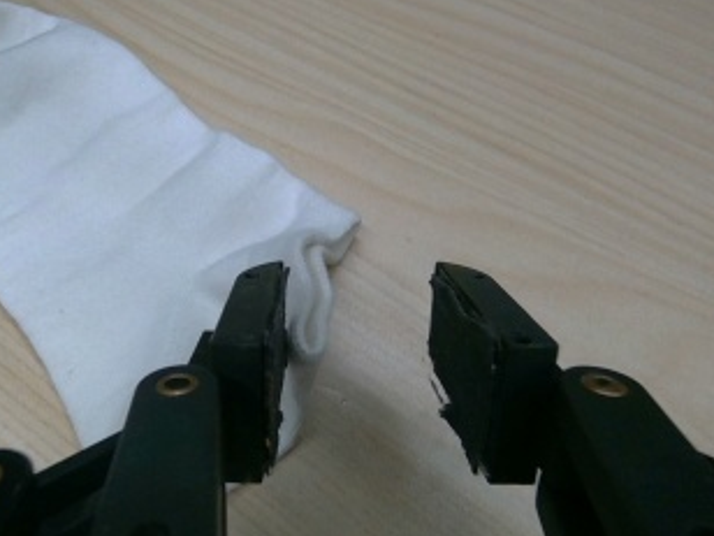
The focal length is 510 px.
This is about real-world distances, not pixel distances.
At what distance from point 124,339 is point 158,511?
2.90 inches

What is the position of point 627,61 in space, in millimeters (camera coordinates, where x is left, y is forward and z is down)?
(-109, 214, -84)

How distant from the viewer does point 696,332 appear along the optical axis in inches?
6.05

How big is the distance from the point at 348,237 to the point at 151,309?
0.191ft

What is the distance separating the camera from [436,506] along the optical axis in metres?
0.119

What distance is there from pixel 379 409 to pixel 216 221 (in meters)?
0.066

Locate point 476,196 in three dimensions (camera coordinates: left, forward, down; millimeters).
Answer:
(-38, 168, -23)

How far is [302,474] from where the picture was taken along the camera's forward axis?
0.388 ft

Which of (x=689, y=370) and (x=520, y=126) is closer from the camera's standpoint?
(x=689, y=370)

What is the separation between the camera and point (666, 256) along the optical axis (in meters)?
0.167

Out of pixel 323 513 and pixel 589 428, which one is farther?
pixel 323 513

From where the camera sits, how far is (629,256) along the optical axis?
16.4 cm

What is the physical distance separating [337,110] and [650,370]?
0.414 ft

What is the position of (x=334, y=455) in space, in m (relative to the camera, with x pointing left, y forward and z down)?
(0.006, 0.122, 0.045)

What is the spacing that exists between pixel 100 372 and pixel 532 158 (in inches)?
5.92

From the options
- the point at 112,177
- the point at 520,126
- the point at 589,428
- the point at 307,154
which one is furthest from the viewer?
the point at 520,126

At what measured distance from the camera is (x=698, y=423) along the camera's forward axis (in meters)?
0.140

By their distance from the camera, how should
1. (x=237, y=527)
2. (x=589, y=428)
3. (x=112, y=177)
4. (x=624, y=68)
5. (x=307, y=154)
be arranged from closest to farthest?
(x=589, y=428), (x=237, y=527), (x=112, y=177), (x=307, y=154), (x=624, y=68)

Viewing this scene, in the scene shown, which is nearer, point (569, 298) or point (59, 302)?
point (59, 302)

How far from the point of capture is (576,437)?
6.4 cm

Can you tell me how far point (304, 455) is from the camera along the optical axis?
0.395 feet

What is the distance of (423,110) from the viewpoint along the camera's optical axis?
7.27 inches

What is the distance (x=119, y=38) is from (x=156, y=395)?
169 mm
